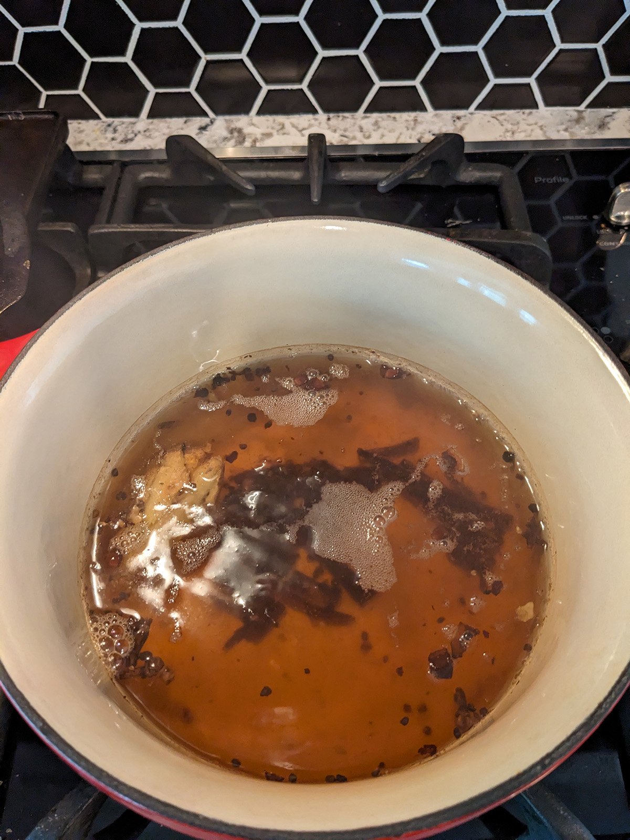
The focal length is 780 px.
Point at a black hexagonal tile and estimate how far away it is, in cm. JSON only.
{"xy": [570, 77], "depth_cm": 61.0}
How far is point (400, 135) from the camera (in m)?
0.63
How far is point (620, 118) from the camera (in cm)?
63.0
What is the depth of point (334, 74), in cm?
60.7
